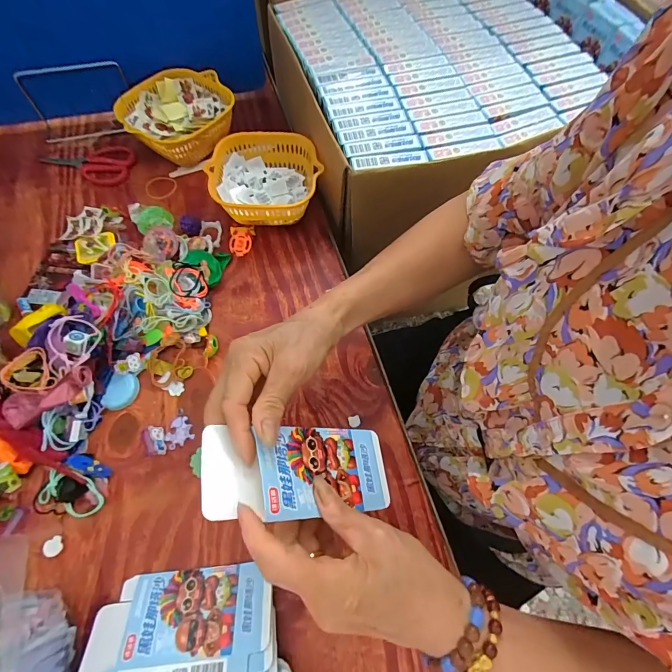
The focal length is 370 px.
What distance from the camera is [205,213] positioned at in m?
0.517

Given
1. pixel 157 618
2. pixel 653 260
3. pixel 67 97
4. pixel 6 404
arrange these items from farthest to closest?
pixel 67 97 → pixel 6 404 → pixel 157 618 → pixel 653 260

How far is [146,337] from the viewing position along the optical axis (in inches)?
16.81

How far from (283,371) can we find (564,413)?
18.8 cm

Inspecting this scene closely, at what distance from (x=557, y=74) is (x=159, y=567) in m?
0.733

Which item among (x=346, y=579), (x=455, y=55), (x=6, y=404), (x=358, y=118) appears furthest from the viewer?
(x=455, y=55)

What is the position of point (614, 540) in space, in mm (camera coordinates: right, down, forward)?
(145, 106, 193)

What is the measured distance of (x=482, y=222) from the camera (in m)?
0.330

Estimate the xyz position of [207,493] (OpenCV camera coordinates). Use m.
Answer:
(-0.084, 0.103, 0.243)

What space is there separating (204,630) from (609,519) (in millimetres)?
311

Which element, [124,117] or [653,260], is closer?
[653,260]

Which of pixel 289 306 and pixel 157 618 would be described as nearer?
pixel 157 618

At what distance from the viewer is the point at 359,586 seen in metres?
0.213

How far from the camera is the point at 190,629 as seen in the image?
306 mm

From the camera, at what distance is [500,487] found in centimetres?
26.2

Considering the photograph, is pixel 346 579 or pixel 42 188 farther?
pixel 42 188

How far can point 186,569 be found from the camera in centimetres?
33.8

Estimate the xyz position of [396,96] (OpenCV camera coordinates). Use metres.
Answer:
(0.076, -0.302, 0.467)

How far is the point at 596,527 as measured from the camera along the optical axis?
20.3cm

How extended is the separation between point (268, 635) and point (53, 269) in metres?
0.481

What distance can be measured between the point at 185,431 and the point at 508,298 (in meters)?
0.332

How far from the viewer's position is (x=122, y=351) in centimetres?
42.2

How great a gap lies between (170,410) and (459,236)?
1.139 ft
